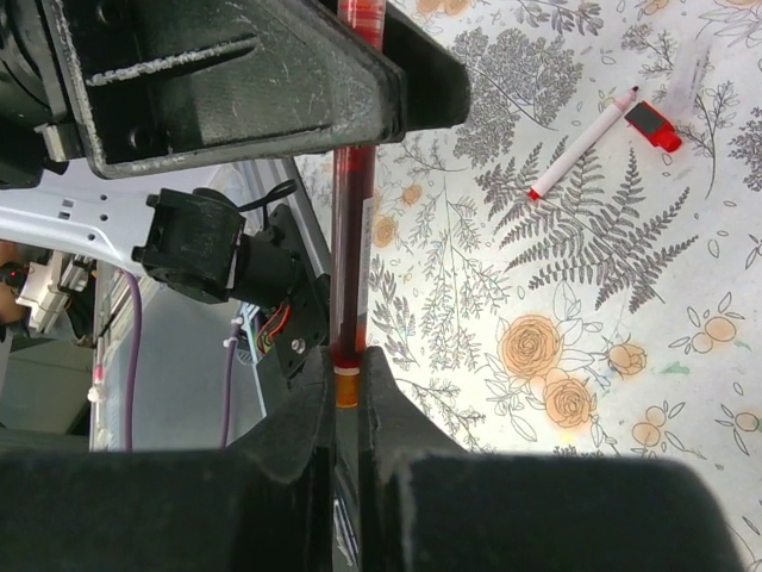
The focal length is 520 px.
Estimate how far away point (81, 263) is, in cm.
127.5
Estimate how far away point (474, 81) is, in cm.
41.2
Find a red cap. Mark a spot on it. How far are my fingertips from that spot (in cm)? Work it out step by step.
Where the fingertips would meet: at (348, 355), depth ≈ 14.9 cm
Red cap: at (655, 128), depth ≈ 27.9 cm
Ahead = object depth - fingertip depth = 27.9 - 14.9 = 13.0 cm
Right of the fingertips ≈ 16.7 cm
Down from the fingertips ≈ -10.8 cm
Straight-line distance = √(ahead² + right² + down²) = √(13.0² + 16.7² + (-10.8)²) = 23.8 cm
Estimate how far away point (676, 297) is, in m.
0.259
